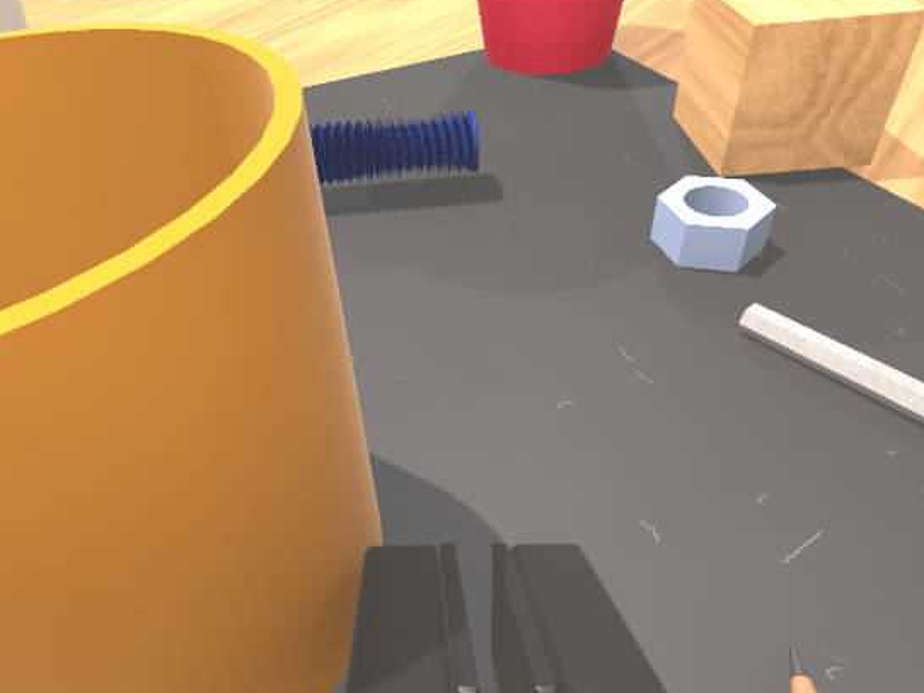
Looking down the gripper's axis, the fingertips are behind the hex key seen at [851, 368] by 4.0cm.
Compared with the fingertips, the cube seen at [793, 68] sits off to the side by 10.0cm to the right.
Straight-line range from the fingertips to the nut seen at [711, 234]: 11.7cm.
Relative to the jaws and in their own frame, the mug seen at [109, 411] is 3.5cm to the left, 4.2cm up and 4.9cm back.
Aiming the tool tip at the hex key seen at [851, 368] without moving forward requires 8.4cm to the right and 3.1cm up.
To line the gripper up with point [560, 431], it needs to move 2.2cm to the right.
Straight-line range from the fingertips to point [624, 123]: 20.0cm.
